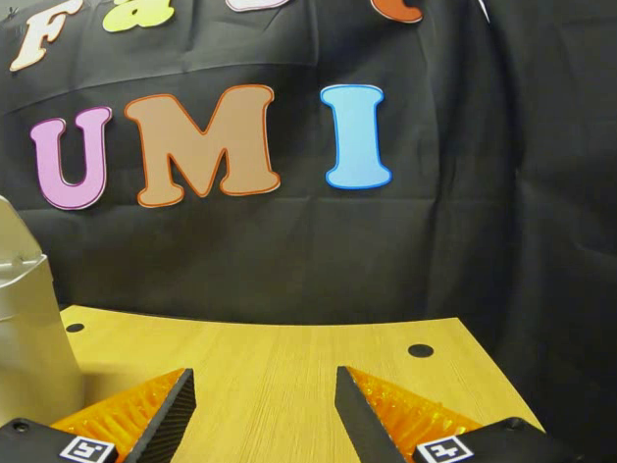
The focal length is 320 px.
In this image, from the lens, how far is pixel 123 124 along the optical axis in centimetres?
67.3

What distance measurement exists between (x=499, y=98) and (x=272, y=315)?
89.8cm

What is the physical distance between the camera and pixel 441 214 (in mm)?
737

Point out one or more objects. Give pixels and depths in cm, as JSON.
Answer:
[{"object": "white desktop garbage bin", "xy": [1, 344], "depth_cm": 21.3}]

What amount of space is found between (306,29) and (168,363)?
2.979ft

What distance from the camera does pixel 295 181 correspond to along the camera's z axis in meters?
0.716

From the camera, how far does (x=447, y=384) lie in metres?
0.461

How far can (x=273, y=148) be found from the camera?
2.303 feet

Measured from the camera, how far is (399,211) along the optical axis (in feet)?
2.406

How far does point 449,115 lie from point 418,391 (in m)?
0.685

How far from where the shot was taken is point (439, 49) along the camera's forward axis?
2.200 ft

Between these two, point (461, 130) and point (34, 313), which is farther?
point (461, 130)

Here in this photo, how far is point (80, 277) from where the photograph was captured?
735 mm

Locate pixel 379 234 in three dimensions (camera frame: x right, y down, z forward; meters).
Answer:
(0.165, 0.006, 0.740)

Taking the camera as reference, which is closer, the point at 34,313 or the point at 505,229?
the point at 34,313

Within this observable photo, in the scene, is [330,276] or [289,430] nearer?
[289,430]

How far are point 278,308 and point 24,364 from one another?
591mm

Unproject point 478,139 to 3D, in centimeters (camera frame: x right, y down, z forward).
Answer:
(43.7, -26.8, 71.2)
